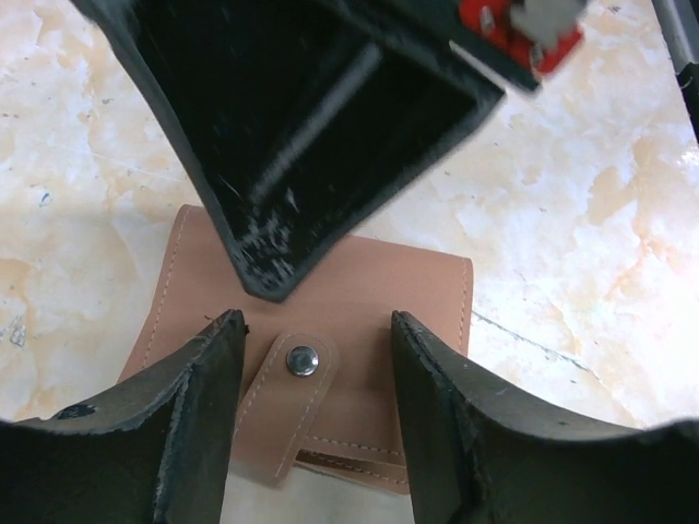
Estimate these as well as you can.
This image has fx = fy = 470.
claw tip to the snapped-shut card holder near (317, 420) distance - 30 mm
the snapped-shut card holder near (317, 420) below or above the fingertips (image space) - below
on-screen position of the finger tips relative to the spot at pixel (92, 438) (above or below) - above
